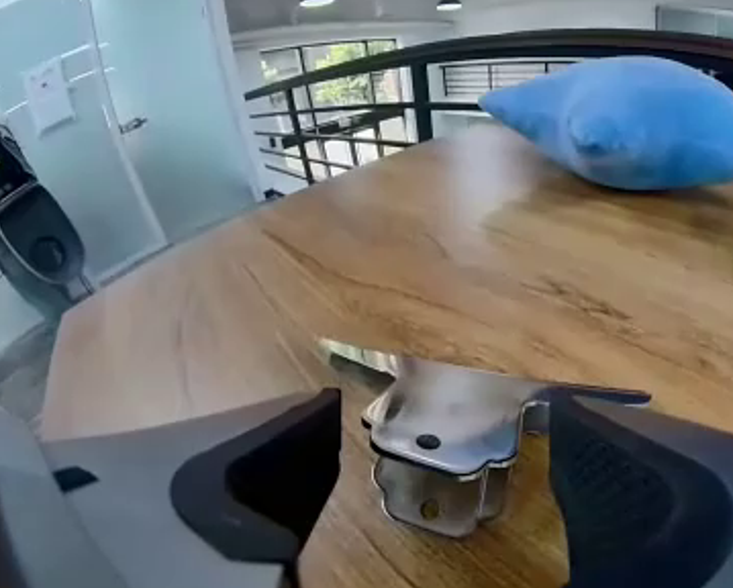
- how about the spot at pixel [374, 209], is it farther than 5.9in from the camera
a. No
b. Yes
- b
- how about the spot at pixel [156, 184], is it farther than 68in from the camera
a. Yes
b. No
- a
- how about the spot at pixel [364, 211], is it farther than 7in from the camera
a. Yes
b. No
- a
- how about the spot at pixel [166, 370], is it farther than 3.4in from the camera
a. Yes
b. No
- a
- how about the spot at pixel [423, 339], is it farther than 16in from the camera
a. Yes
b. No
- b
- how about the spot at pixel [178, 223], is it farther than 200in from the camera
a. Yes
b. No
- b
